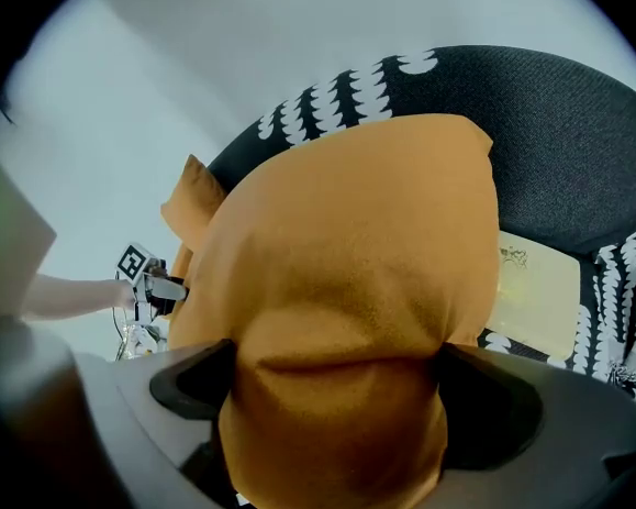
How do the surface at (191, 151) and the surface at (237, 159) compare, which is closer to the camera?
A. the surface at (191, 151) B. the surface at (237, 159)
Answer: B
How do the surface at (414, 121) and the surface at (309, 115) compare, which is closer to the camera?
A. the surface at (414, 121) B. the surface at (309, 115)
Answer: A
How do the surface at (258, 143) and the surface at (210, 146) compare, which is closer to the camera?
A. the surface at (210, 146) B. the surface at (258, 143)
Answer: B
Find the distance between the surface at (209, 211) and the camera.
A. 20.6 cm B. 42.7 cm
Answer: B
